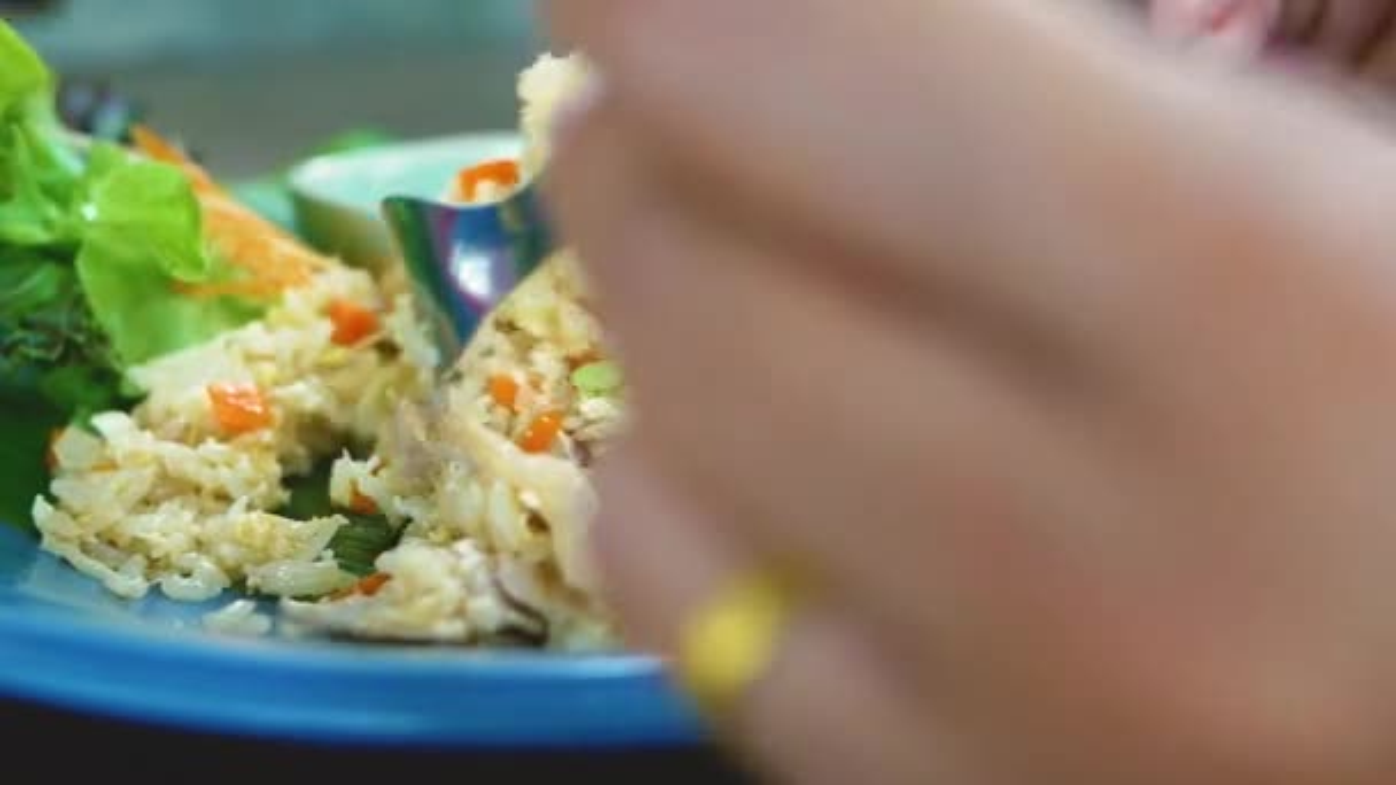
Pick the farther one: the gold ring at (735, 639) or the fried rice at (384, 455). Answer in JSON.
=> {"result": "fried rice"}
How much farther off is the surface at (458, 299) than the surface at (933, 547)? I need it in mm. Answer in JSON.
=> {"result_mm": 207}
How far is the metal spoon at (467, 255) from where the picture was taken? I need it in mm. Answer in JSON.
=> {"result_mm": 557}
what depth is the surface at (1252, 597) at
I need it in mm. Answer in JSON.
=> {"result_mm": 344}
Find the distance between the surface at (1041, 609) and the camera. I need it in mm. Answer in JSON.
=> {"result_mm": 348}
Quick check: how far is the fried rice at (384, 455) from the gold ring at (735, 639)? I need it in mm. Answer in JSON.
=> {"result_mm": 184}
Estimate the distance that separates the surface at (933, 547) and the metal spoon at (467, 255). I need it in mm. Answer in JSON.
=> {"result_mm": 222}
